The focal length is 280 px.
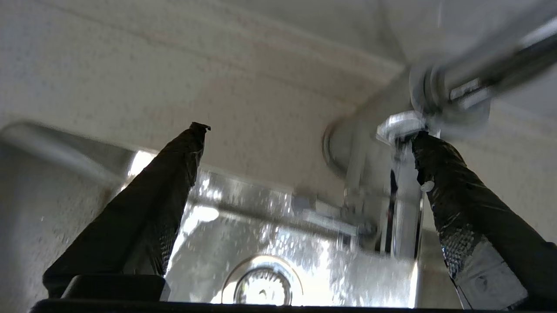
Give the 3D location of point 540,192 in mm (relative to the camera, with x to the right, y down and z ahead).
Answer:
(236, 28, 256)

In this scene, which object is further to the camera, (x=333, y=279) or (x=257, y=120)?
(x=333, y=279)

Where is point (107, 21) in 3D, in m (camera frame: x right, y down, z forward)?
(-0.126, -0.103, 0.207)

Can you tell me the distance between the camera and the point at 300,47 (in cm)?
23.0

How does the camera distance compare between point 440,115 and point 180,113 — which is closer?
point 440,115

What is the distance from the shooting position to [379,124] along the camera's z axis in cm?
15.6

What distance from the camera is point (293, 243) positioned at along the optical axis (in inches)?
16.01

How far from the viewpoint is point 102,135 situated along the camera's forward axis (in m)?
0.198

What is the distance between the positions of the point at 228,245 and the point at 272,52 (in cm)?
26.8

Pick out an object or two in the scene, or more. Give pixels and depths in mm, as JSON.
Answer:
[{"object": "curved faucet", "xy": [456, 95], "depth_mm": 124}]

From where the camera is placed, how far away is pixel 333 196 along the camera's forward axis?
0.723 feet

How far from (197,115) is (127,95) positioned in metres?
0.051

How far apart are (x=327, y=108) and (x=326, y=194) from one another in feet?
0.226

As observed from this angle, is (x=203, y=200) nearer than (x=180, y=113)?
No

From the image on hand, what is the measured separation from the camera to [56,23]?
7.93 inches

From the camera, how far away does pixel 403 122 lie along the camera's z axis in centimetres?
14.3

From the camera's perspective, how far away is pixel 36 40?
0.196 meters

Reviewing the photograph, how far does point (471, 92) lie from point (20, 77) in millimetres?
265
